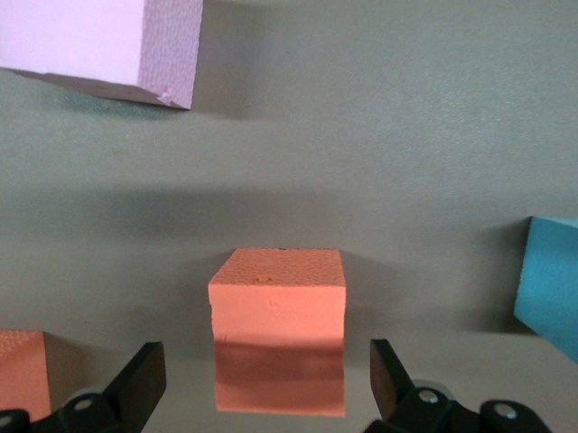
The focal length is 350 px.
Question: The pink block located at column 129, row 50 is the destination. Which way should the orange block located at column 277, row 299 be pushed: left or right?
Answer: left

Question: To land on the orange block located at column 277, row 299, should the pink block located at column 129, row 50 move up or down on screen?
Answer: down

